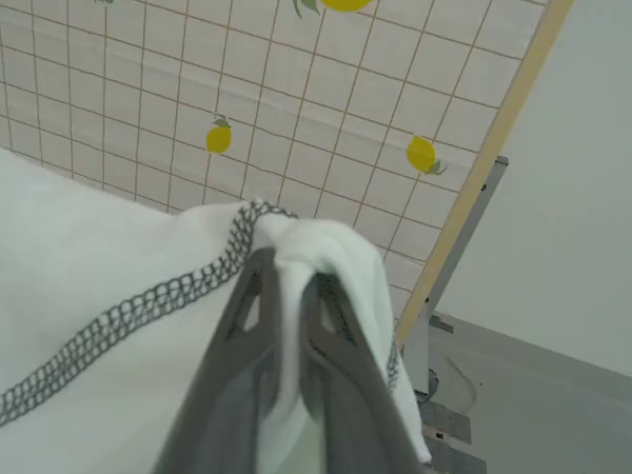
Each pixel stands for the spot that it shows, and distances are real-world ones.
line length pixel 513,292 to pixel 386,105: 17.1 inches
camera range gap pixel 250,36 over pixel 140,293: 14.5 inches
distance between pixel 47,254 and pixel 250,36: 16.7 inches
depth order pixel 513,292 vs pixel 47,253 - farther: Pixel 513,292
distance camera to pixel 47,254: 6.9 inches
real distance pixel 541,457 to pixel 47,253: 32.6 inches
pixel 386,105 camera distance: 21.5 inches
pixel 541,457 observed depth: 31.7 inches
